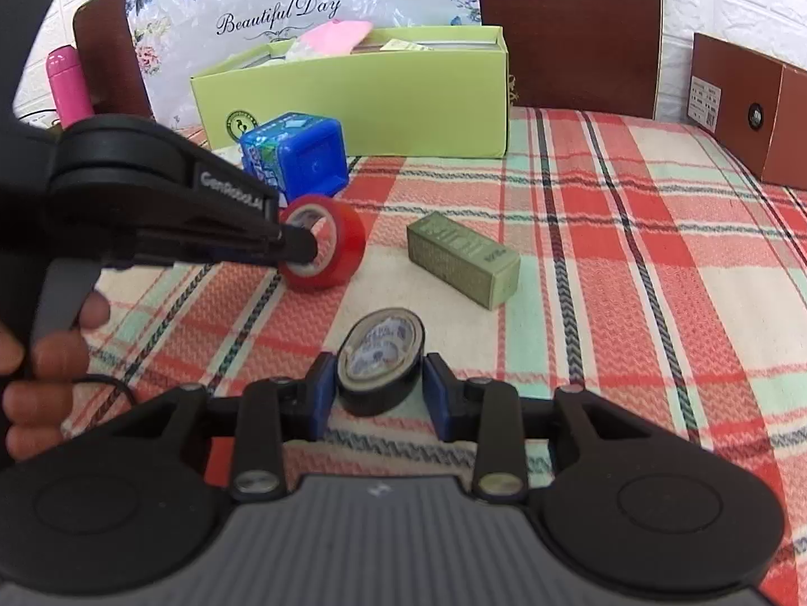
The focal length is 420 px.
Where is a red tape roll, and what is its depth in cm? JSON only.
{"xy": [341, 238], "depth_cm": 19.6}
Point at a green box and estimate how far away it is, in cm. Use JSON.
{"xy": [477, 265], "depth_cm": 18.7}
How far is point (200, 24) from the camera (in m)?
0.449
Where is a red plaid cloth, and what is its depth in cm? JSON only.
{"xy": [673, 288], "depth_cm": 18.5}
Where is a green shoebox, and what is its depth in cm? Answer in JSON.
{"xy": [440, 101], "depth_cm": 29.5}
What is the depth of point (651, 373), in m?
0.148
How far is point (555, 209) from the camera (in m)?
0.256
